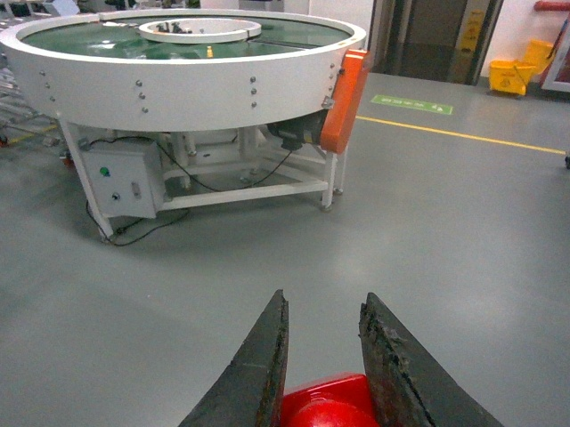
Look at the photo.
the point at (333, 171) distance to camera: 1.8 m.
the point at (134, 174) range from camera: 1.5 m.
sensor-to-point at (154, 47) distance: 1.6 m.
